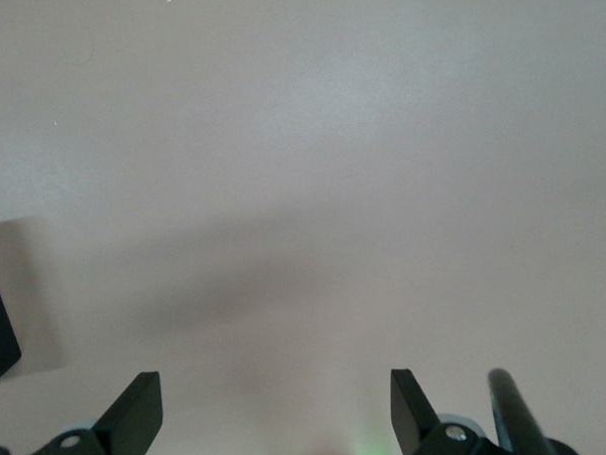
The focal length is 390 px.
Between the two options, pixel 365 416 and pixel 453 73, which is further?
pixel 365 416

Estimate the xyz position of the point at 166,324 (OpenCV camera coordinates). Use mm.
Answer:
(-222, 158, 630)

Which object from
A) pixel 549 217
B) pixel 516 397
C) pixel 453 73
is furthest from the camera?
pixel 549 217

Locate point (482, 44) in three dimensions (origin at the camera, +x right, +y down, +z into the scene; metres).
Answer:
(0.256, -0.261, 0.558)

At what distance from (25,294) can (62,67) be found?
1.163 ft

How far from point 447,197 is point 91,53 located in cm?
55.8

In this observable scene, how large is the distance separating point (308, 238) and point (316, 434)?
1.163ft

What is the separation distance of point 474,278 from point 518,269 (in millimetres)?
73

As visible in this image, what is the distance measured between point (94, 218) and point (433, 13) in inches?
22.81

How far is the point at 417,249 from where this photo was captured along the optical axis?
0.615 m

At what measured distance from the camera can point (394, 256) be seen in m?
0.616

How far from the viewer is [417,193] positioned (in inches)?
23.53

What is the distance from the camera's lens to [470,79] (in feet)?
1.860

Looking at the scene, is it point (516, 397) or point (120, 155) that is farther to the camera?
point (120, 155)

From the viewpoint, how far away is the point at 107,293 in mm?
618

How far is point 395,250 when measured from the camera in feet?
2.016

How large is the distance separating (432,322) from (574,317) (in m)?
0.240

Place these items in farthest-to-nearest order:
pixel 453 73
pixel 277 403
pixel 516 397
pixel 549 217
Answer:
1. pixel 277 403
2. pixel 549 217
3. pixel 453 73
4. pixel 516 397

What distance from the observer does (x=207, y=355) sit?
2.110 ft

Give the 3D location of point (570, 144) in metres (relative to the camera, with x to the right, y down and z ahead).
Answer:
(0.404, -0.125, 0.588)

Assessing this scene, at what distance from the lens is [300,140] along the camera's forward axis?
57.8 cm

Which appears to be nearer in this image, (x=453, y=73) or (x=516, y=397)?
(x=516, y=397)

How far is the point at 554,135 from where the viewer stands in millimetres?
585
